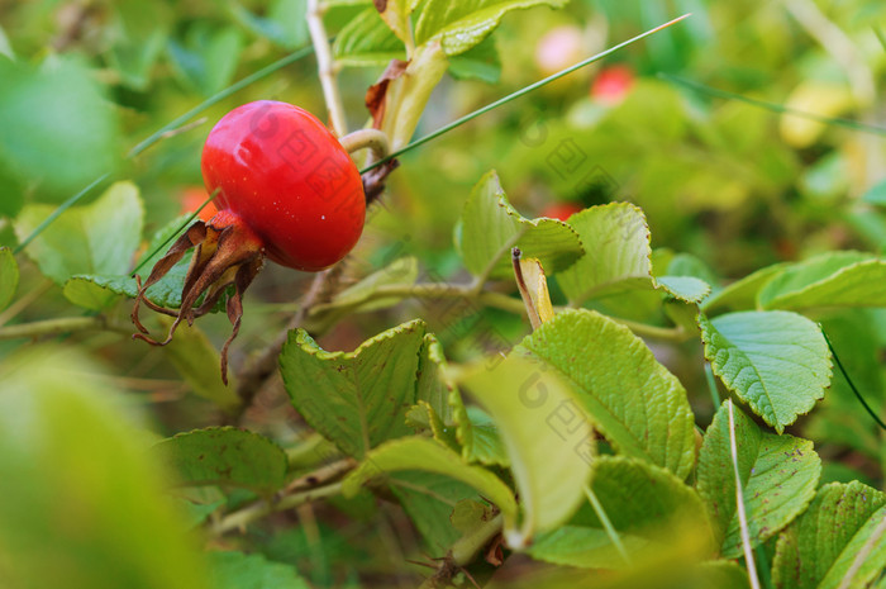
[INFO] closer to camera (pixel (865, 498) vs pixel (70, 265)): pixel (865, 498)
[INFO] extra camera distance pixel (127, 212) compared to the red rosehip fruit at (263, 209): 0.034 meters
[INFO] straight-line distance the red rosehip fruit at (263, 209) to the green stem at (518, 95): 0.044 meters
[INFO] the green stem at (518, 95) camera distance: 0.138 meters
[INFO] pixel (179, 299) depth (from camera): 0.125 meters
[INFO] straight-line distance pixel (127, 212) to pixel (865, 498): 0.123 meters
